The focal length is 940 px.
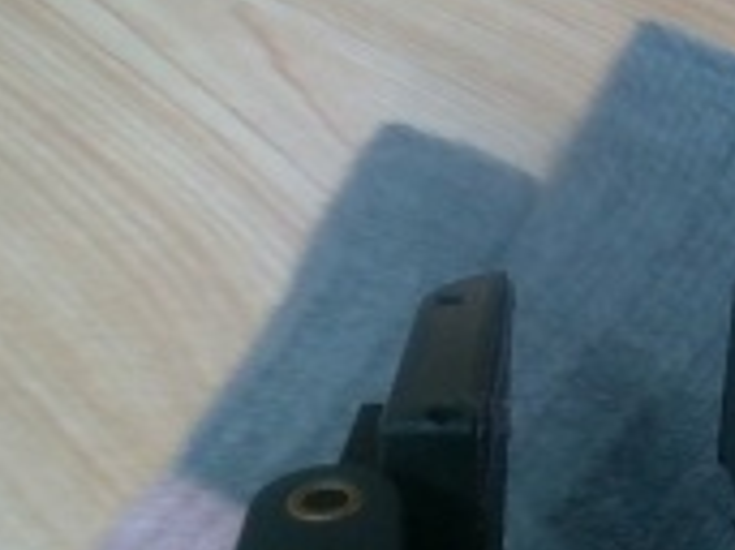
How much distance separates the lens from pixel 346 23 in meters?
0.176

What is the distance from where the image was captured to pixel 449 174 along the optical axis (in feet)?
0.493

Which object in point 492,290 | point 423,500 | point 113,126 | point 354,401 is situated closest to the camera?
point 423,500

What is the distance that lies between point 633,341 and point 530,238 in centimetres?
2.3

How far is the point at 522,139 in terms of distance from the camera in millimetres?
157

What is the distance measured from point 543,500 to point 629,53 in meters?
0.079

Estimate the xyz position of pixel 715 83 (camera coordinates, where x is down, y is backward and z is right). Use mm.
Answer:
(-31, -144, 56)

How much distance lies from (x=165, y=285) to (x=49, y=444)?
1.16 inches

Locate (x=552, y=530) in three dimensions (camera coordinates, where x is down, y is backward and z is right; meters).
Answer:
(0.032, -0.113, 0.023)

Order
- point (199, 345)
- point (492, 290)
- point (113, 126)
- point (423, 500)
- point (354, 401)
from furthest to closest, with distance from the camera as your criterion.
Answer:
point (113, 126) > point (199, 345) > point (354, 401) > point (492, 290) > point (423, 500)

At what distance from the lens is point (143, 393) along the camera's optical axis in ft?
0.489

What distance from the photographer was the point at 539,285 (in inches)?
5.29

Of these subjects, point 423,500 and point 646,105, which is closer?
point 423,500

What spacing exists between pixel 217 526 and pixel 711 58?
105 millimetres

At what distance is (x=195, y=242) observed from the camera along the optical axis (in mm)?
160

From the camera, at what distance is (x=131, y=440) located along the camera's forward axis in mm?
146

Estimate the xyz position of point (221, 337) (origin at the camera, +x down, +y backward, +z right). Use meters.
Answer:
(0.010, -0.151, -0.022)

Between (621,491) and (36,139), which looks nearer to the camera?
(621,491)

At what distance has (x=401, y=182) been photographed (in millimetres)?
152

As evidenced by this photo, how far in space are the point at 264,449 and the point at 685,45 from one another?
93 millimetres

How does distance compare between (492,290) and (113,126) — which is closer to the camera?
(492,290)

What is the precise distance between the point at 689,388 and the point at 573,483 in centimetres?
2.1

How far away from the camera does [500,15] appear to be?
6.71 inches
